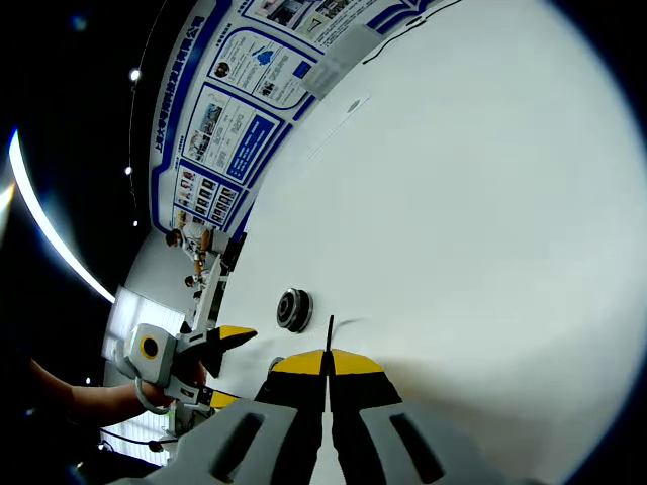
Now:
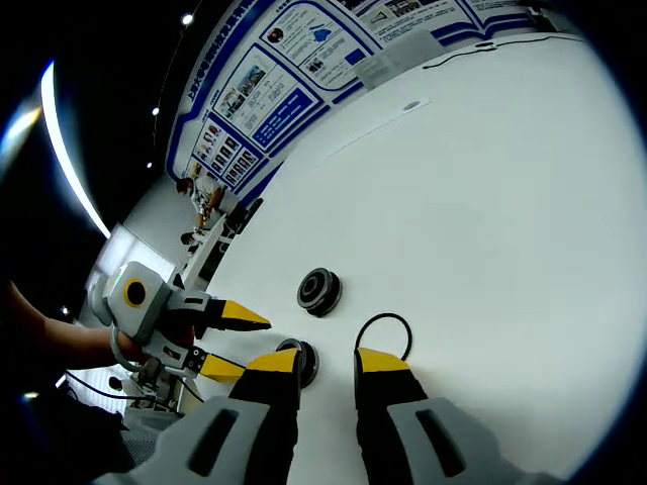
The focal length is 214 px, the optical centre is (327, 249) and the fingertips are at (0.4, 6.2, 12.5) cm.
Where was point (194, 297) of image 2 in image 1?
[196, 335]
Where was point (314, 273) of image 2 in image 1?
[286, 294]
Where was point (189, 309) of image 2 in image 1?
[194, 345]
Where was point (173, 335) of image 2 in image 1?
[186, 378]
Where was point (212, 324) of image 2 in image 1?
[216, 350]
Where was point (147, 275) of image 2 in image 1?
[155, 331]
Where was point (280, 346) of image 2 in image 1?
[271, 363]
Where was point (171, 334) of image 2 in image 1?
[184, 377]
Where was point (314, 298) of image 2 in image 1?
[288, 317]
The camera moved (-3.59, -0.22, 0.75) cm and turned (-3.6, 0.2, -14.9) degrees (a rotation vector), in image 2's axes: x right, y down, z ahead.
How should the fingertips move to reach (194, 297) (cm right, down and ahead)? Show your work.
Match in image 1: (196, 335)
Lens distortion: too large to triangulate
Depth: about 19.1 cm
Right of the camera: about -14.0 cm
Down from the camera: about 5.1 cm
From the fingertips = (right, down, depth) - fingertips = (-14.0, 5.1, 19.1) - (0.4, 6.2, 12.5) = (-14.4, -1.1, 6.6) cm
Between the fingers? no
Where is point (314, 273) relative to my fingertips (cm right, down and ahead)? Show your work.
Match in image 1: (286, 294)
Lens distortion: small
With the camera's turn undone = (286, 294) rotated by (3.6, -0.2, 14.9) degrees = (277, 268)
Disparity in x = 277 - 314 = -37 px
Pixels from centre = 277 - 327 = -50 px
Depth = (focal length * move right - pixels from centre * move ahead) / disparity = (214 * (-3.59) - (-50) * 0.75) / (-37) = (-768.26 - (-37.5)) / (-37) = -730.76 / (-37) = 19.8 cm
Right of the camera = (x - centre x) * depth / focal length = (314 - 327) * 19.8 / 214 = -1.2 cm
Down from the camera = (y - centre y) * depth / focal length = (273 - 249) * 19.8 / 214 = 2.2 cm
From the fingertips = (right, down, depth) - fingertips = (-1.2, 2.2, 19.8) - (0.4, 6.2, 12.5) = (-1.6, -4.0, 7.3) cm
Between the fingers? no
